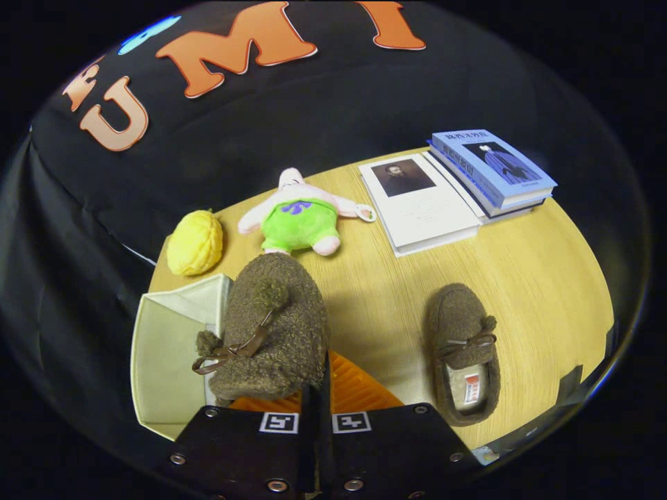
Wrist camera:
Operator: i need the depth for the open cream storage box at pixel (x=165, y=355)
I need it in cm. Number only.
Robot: 24.7
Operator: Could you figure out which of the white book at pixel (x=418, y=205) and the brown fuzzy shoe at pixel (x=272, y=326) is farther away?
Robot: white book
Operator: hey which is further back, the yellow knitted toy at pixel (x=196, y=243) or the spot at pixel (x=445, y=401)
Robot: yellow knitted toy at pixel (x=196, y=243)
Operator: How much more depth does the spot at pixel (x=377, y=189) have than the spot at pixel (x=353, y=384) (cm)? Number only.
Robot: 35.9
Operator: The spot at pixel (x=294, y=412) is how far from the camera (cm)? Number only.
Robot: 6.8
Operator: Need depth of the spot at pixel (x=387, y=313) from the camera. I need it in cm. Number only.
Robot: 33.1
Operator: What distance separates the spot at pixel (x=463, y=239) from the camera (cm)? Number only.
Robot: 36.3
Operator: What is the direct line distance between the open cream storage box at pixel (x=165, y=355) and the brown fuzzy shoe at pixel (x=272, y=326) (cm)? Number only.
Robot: 29.9
